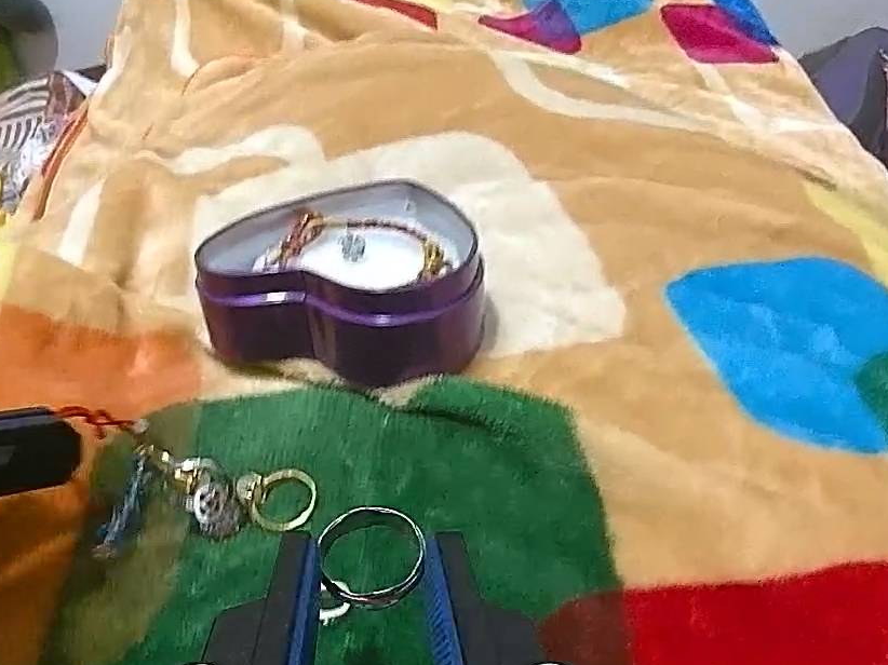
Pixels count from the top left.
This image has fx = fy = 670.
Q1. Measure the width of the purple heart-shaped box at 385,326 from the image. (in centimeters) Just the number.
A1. 9.3

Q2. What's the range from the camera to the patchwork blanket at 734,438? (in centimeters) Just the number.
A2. 16.5

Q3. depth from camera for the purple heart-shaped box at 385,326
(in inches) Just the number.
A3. 7.5

